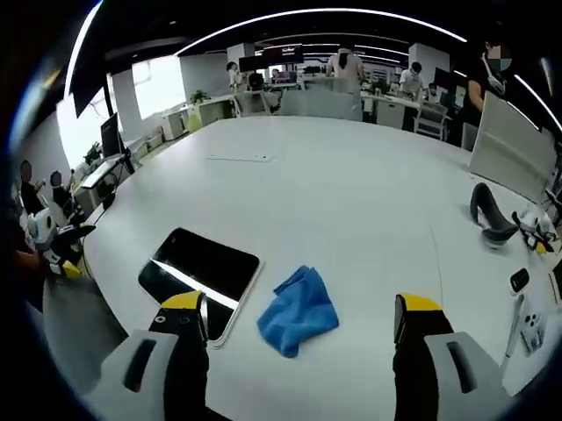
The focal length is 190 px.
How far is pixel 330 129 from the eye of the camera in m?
0.806

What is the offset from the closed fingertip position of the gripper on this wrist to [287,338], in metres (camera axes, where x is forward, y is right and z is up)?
(0.053, -0.014, -0.092)

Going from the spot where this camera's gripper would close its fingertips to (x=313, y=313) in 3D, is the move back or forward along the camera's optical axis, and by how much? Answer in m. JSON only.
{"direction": "forward", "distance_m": 0.085}

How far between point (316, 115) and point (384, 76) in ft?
13.215

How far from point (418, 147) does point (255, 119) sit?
0.956m

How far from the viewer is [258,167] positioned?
0.541 metres

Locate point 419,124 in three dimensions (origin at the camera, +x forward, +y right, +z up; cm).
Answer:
(200.5, 190.7, 131.8)

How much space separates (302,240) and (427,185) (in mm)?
419

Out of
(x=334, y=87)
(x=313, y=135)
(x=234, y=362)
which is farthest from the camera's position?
(x=334, y=87)

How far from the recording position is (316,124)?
0.891m

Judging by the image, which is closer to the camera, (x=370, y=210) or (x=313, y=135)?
(x=370, y=210)

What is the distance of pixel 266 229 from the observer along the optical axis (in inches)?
13.76

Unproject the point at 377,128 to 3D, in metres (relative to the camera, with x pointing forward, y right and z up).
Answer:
(0.846, 0.470, 0.459)

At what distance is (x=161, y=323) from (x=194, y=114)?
429.4cm

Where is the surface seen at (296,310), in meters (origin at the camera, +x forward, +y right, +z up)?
(0.209, 0.008, -0.123)

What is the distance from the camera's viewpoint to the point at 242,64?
8.278 feet

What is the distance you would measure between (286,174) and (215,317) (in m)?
0.390

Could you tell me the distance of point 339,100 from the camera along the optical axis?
3.034 ft

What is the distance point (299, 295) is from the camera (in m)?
0.223

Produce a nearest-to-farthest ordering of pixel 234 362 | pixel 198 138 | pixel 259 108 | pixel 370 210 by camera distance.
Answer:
1. pixel 234 362
2. pixel 370 210
3. pixel 198 138
4. pixel 259 108

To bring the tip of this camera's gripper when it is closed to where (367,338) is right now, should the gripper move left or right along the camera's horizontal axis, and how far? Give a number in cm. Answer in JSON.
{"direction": "right", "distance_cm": 9.1}

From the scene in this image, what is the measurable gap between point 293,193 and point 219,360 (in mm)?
367

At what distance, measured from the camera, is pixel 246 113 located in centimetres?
196.1

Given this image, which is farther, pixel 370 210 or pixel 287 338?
pixel 370 210

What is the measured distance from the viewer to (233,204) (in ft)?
1.354

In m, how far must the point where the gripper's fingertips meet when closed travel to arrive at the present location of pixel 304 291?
0.110

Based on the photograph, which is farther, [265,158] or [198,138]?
[198,138]
